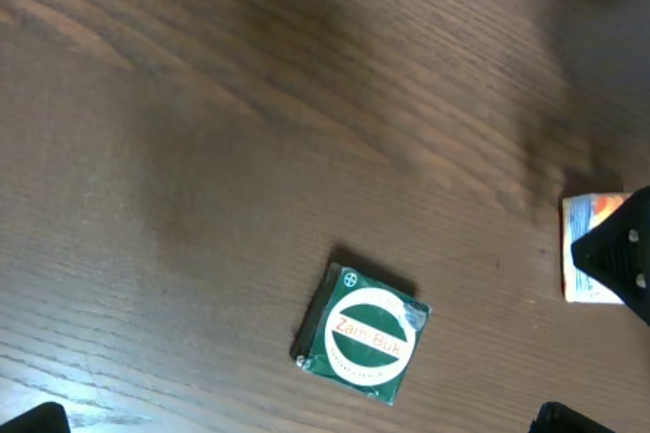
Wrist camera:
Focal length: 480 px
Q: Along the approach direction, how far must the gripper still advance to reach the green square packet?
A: Roughly 6.2 inches.
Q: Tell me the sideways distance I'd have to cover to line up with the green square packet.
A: Right by 1.6 inches.
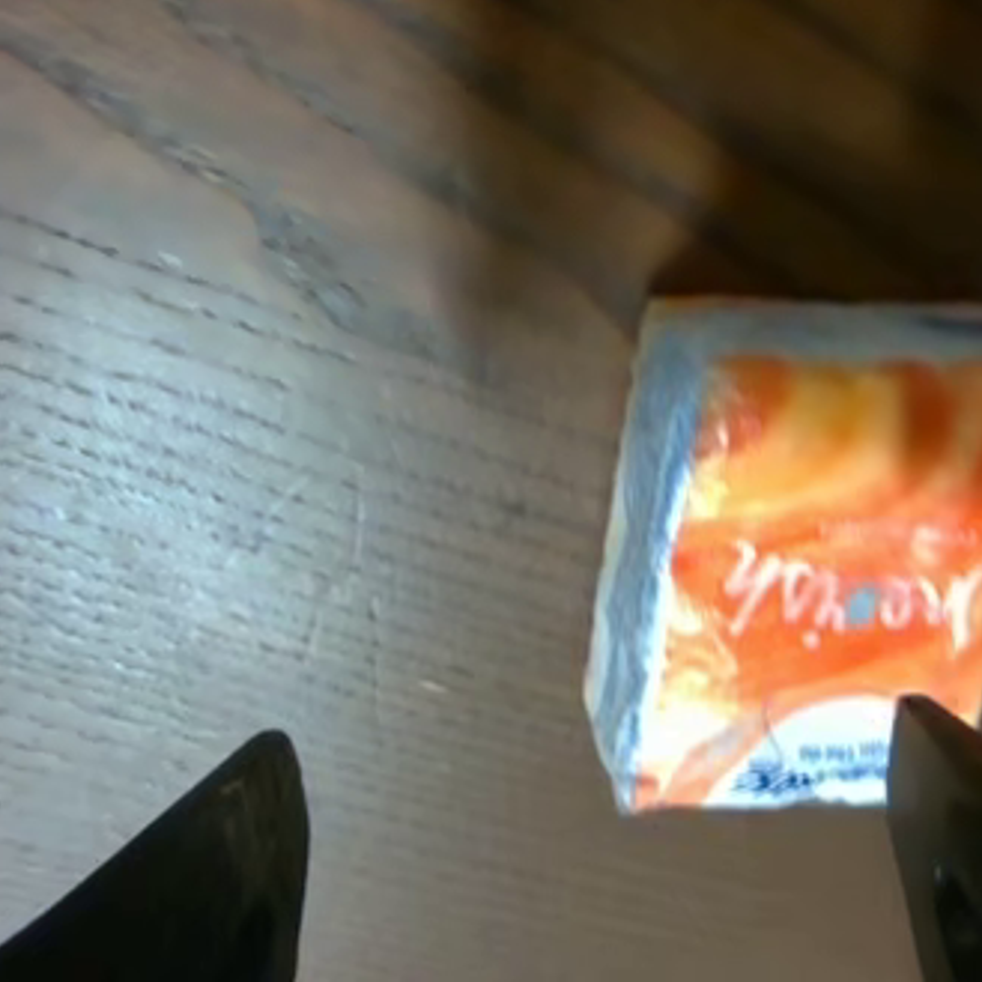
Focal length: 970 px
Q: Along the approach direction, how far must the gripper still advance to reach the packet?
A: Roughly 1.1 inches.
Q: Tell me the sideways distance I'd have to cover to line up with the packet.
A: Right by 1.3 inches.
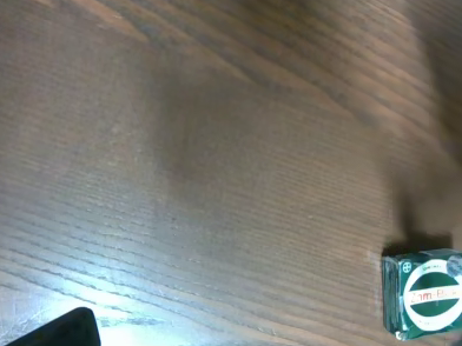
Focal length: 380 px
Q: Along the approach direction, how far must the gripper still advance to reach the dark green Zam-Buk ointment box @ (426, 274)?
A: Roughly 6.4 inches.
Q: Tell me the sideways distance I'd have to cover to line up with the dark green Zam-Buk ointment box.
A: Right by 4.4 inches.
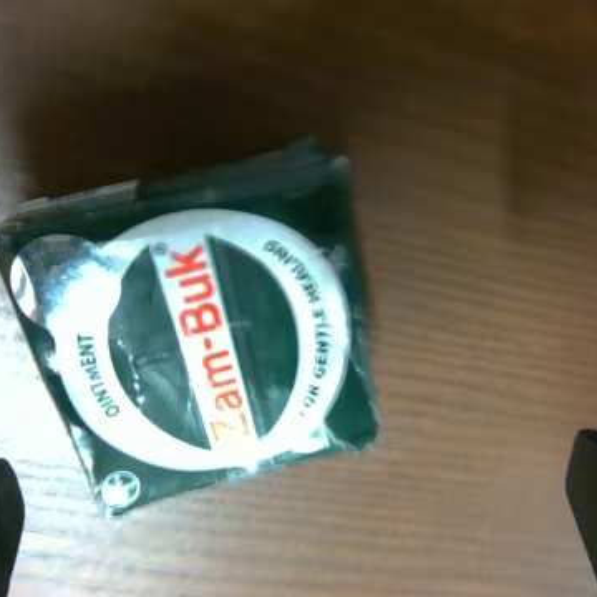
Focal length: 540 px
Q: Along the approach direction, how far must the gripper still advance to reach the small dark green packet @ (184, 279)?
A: Roughly 0.5 inches.
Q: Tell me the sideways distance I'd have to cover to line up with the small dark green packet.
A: Left by 0.6 inches.
